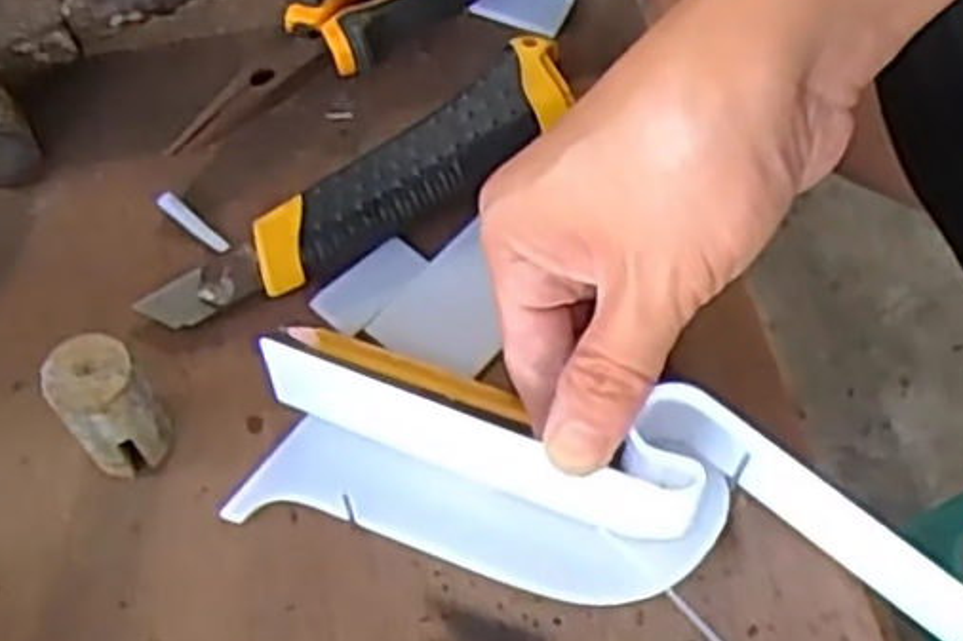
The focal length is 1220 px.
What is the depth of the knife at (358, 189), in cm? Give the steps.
Opposite edges: (155, 325), (555, 47)
Actual span across the view ≈ 16.7 cm
Span in the image = sqrt((555 - 155)^2 + (325 - 47)^2) = 487 px
Distance from the camera = focal length * actual span / span in the image = 1220 * 16.7 / 487 = 41.8 cm
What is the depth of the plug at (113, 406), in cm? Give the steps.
Opposite edges: (68, 338), (142, 475)
Actual span across the view ≈ 4.6 cm
Span in the image = sqrt((142 - 68)^2 + (475 - 338)^2) = 156 px
Distance from the camera = focal length * actual span / span in the image = 1220 * 4.6 / 156 = 36.0 cm
